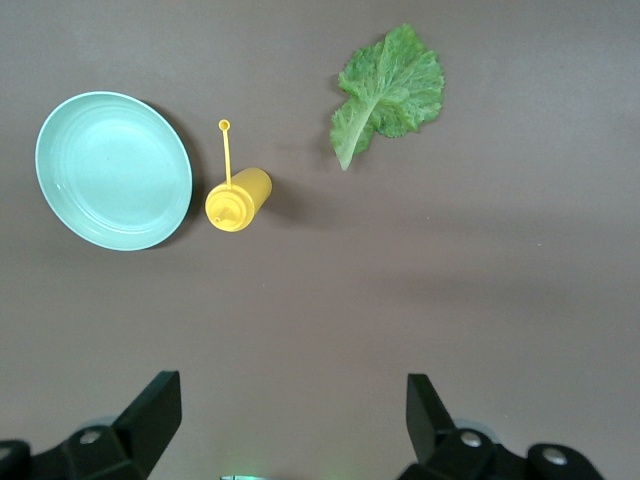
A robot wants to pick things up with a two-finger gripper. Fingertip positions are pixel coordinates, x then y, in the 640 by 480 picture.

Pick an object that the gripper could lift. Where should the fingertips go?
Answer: [[192, 208], [275, 191]]

